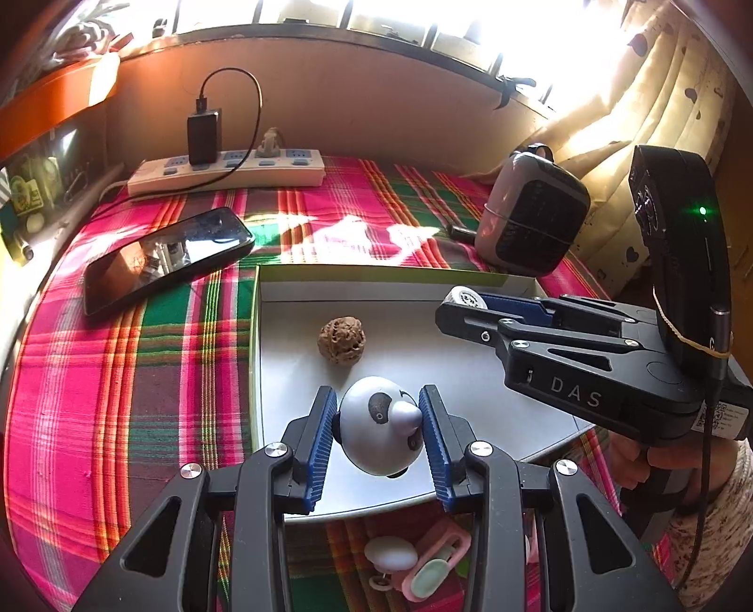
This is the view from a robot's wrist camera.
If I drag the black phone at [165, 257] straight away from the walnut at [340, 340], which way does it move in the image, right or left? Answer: left
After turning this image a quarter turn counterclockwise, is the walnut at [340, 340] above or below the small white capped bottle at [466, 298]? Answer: below
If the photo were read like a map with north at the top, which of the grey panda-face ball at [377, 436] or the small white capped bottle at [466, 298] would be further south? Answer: the grey panda-face ball
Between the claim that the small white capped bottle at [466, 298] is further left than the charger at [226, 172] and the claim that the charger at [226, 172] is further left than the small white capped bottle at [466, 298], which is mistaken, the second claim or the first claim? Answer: the first claim
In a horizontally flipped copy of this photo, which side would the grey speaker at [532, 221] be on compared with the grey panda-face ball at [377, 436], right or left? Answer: left
